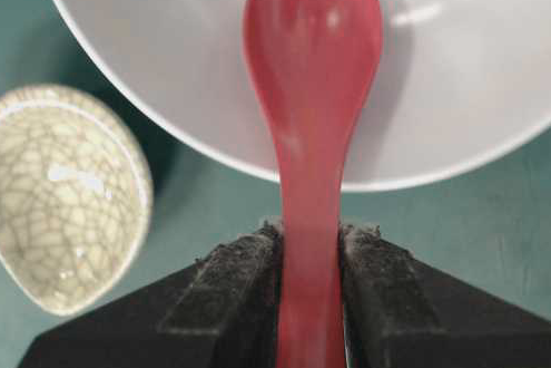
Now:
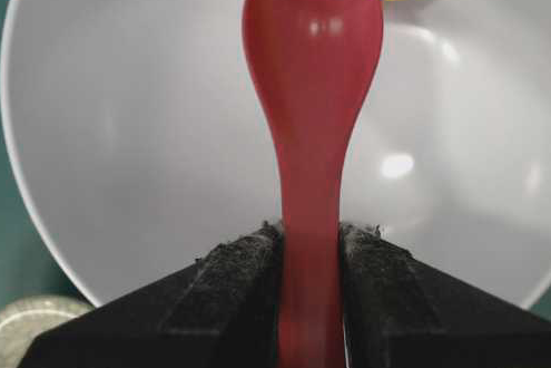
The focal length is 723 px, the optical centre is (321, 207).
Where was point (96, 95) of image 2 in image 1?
out of view
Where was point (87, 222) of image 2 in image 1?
out of view
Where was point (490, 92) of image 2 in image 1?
out of view
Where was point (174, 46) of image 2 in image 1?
out of view
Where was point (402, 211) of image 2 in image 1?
[448, 14]
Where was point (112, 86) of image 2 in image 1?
out of view
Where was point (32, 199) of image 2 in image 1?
out of view
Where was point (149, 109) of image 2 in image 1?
out of view
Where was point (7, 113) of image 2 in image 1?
out of view
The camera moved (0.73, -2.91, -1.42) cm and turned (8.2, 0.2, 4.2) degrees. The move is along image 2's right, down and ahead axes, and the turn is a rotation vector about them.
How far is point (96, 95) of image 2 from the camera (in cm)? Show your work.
Same point in image 1: out of view, so can't triangulate
Depth: about 20.5 cm
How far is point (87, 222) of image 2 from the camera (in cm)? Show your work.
Same point in image 1: out of view, so can't triangulate
Depth: about 20.1 cm
